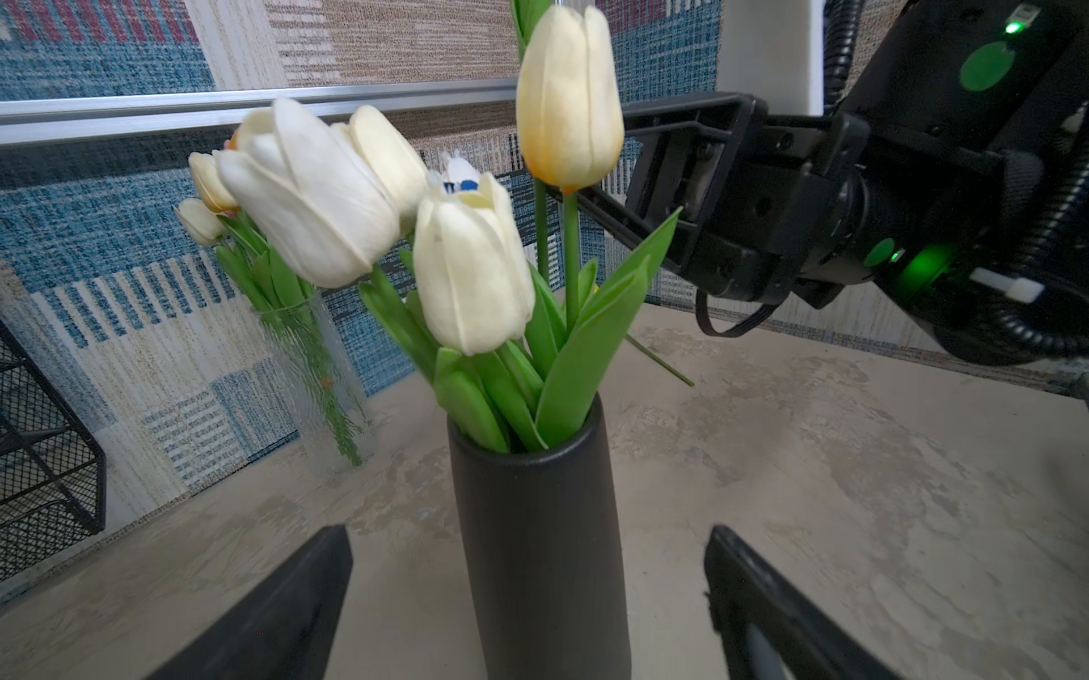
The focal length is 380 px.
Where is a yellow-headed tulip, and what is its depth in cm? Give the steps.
Position in the image: (569, 97)
Opposite edges: (517, 106), (617, 90)
Apparent size = √((617 - 517)² + (106 - 90)²) = 101 px
True size ≈ 3.0 cm
Depth = focal length × true size / apparent size = 380 × 3.0 / 101 = 11.3 cm
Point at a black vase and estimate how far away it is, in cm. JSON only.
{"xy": [535, 501], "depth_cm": 15.1}
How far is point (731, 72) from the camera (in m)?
0.165
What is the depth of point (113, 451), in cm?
42.9
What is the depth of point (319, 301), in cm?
40.8
